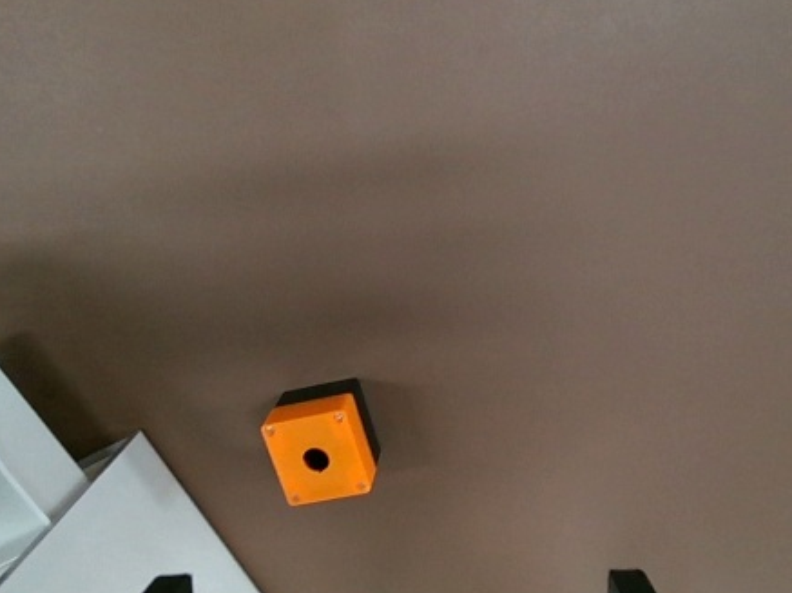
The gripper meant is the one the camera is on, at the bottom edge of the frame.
| side offset from the jaws to the orange box at pixel x=321, y=441 | Left: 9 centimetres |
| fingertips to the orange box at pixel x=321, y=441 along approach axis | 41 centimetres |
